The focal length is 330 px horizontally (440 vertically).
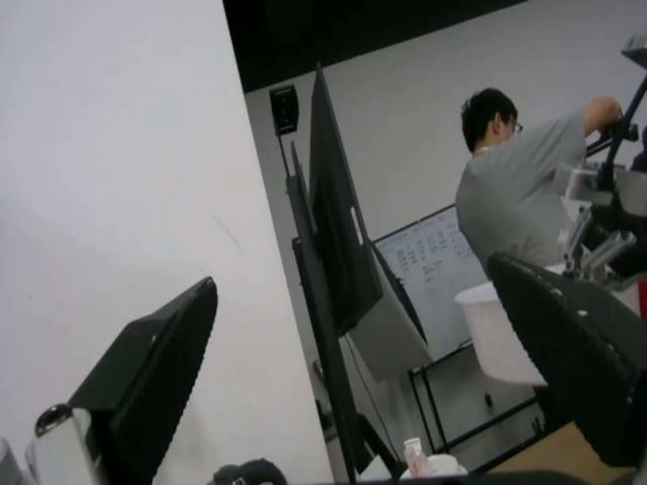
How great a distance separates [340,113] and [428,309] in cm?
171.7

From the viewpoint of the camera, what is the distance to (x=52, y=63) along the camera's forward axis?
3.184ft

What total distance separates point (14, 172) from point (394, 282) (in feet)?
5.381

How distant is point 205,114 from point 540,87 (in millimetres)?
3949

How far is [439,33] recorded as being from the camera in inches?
144.78

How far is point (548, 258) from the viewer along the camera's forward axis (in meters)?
1.184

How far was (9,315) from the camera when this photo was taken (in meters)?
0.820

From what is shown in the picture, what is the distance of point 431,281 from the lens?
2.764 metres

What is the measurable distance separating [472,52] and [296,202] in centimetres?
348.1

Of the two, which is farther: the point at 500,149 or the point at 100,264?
the point at 500,149

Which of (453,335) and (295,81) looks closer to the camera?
(453,335)

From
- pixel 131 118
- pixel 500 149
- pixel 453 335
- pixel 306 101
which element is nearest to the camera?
pixel 131 118

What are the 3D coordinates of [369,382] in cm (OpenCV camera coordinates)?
(39.9, 89.2, 287.6)

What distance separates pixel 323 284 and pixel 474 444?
252.4 cm

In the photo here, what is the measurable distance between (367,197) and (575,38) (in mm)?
2924

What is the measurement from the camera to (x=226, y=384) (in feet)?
2.684

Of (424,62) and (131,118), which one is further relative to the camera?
(424,62)

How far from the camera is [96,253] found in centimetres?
86.7

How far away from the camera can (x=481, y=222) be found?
127.8cm

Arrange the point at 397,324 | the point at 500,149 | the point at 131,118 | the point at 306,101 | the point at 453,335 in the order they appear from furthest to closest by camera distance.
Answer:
the point at 306,101
the point at 453,335
the point at 397,324
the point at 500,149
the point at 131,118

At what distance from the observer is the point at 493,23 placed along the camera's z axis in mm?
3753

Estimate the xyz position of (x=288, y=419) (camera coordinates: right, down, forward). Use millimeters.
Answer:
(-89, 321, 809)

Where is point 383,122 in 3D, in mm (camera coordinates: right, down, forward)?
(615, -966, 3415)
